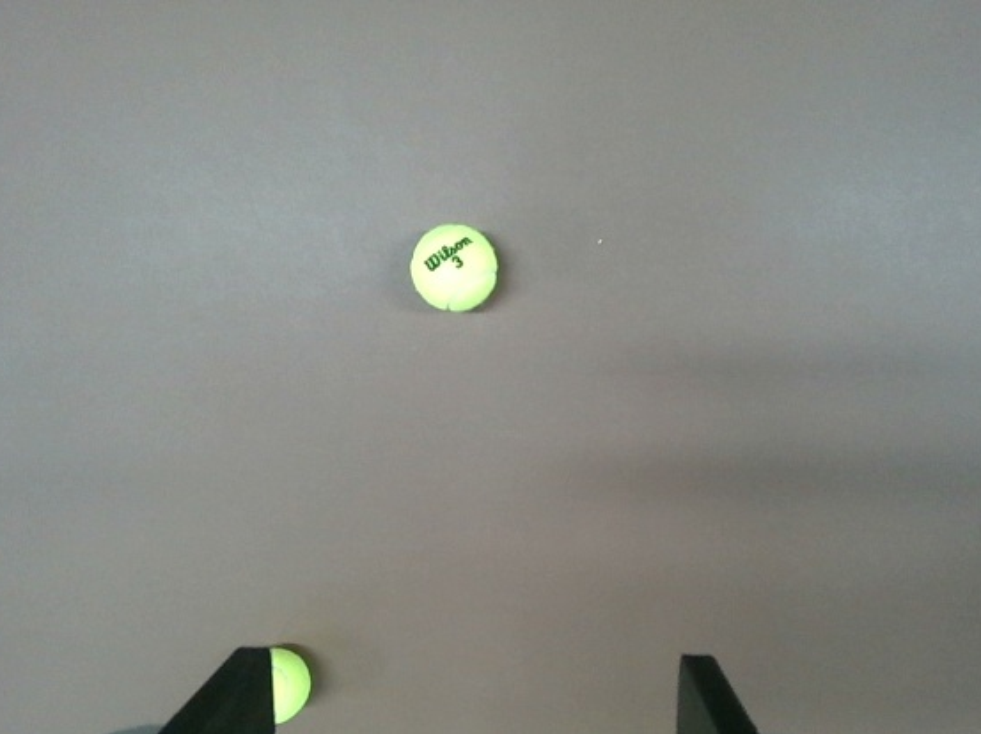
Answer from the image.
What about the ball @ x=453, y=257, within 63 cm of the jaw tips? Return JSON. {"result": true}
